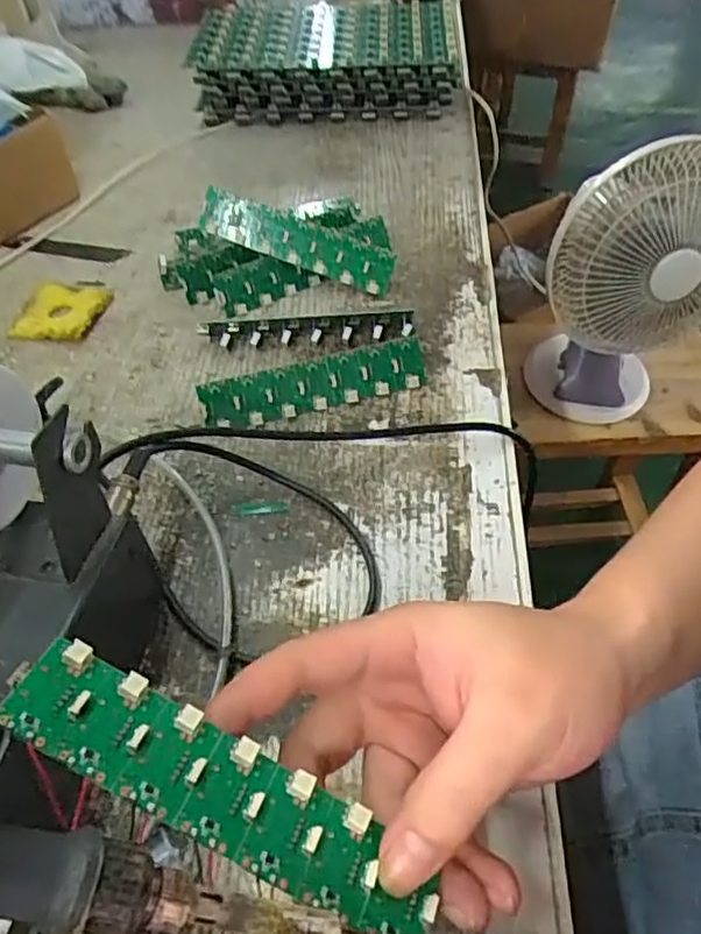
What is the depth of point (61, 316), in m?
0.493
